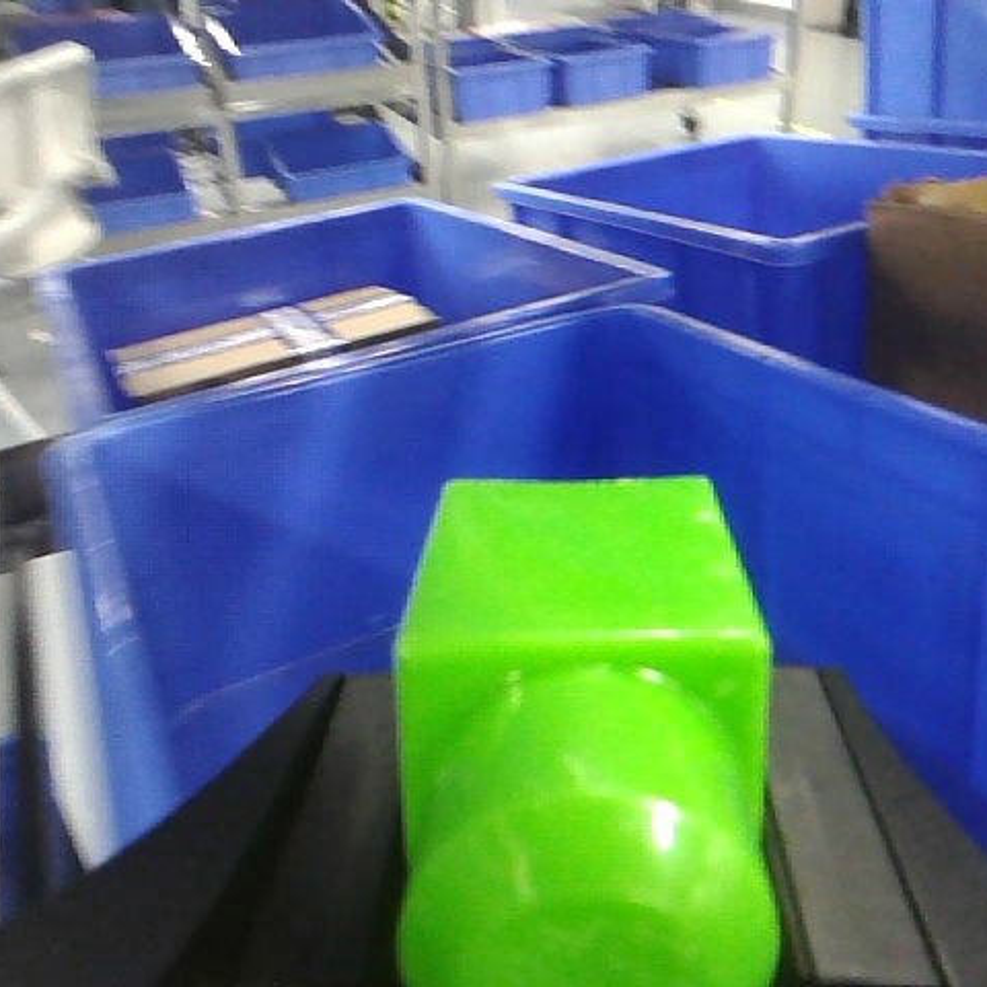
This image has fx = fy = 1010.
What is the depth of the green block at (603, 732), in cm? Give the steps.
True size ≈ 3.1 cm
Edge pixels: (400, 734), (768, 731)
Size in pixels = √((768 - 400)² + (734 - 731)²) = 368 px
Depth = focal length × true size / size in pixels = 1010 × 3.1 / 368 = 8.5 cm
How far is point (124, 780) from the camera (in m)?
0.273
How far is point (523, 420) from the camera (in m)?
0.589
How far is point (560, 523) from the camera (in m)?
0.107
